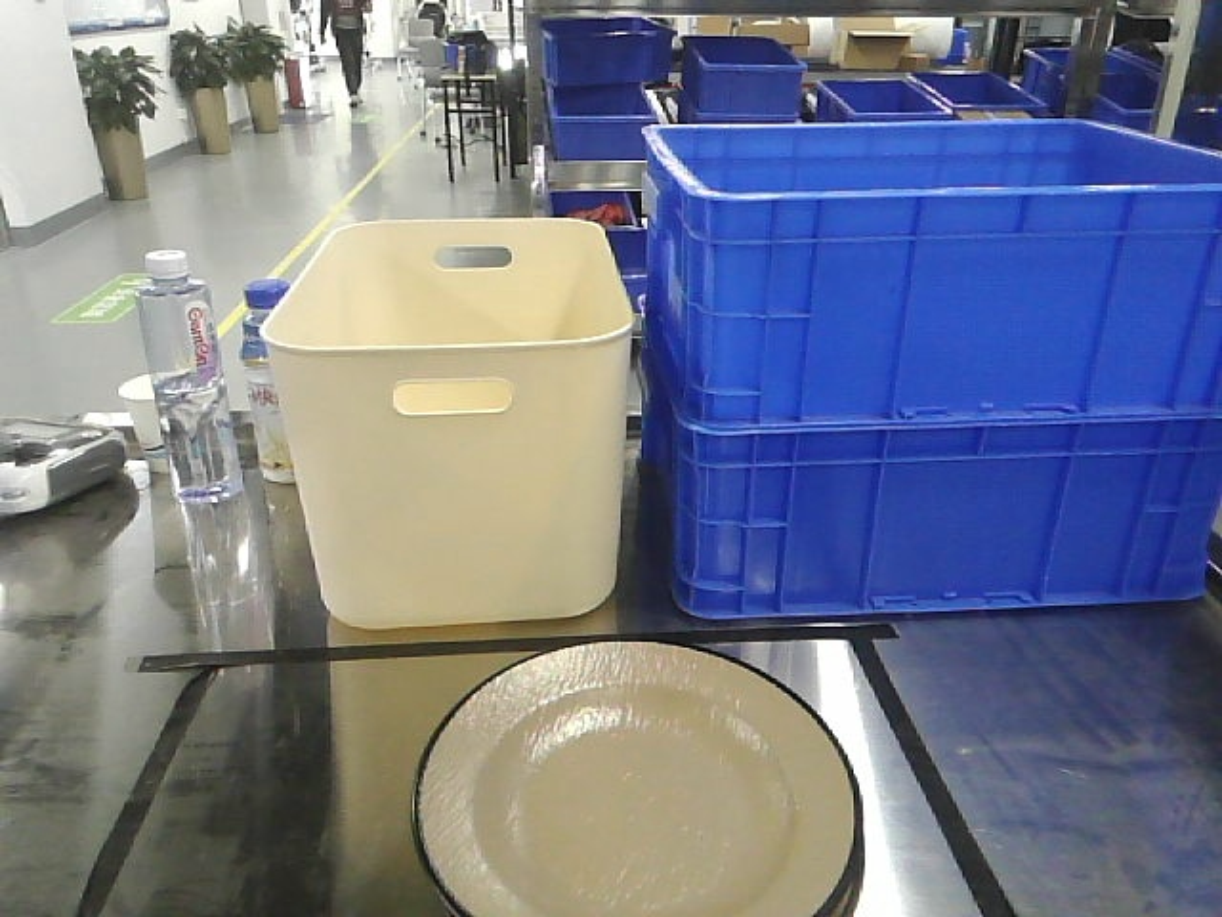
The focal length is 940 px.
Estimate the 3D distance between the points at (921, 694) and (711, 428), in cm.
23.6
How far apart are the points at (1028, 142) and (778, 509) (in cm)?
48.1
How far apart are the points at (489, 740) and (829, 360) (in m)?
0.33
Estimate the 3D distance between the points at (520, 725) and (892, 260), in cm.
37.4
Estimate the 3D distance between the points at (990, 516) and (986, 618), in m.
0.08
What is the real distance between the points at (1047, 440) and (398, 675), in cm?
51.1
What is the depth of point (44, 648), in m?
0.70
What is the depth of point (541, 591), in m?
0.70
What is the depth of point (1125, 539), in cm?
71.8
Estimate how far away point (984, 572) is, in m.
0.72
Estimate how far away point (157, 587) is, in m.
0.78
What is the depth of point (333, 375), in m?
0.60
